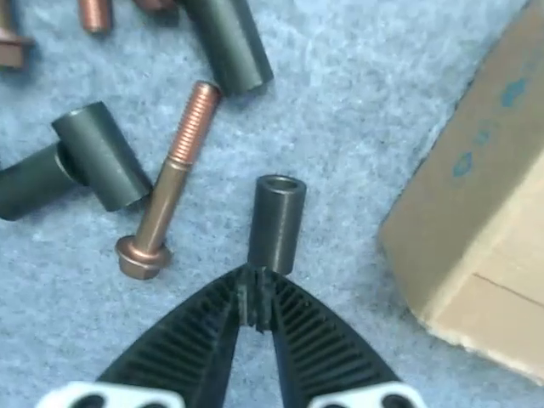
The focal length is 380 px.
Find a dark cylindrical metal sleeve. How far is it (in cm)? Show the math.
Position in the image: (280, 195)
Endpoints: (252, 220), (299, 227)
Apparent span = √((299 − 252)² + (227 − 220)²) = 48 px
Physical span ≈ 1.7 cm
Distance = focal length × physical span / apparent span = 380 × 1.7 / 48 = 13.5 cm
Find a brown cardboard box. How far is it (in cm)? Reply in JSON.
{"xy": [461, 234], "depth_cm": 9.8}
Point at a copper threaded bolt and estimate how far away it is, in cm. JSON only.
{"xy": [91, 17], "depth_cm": 11.8}
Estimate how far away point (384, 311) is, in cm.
16.3
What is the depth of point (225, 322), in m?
0.102
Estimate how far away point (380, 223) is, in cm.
14.8
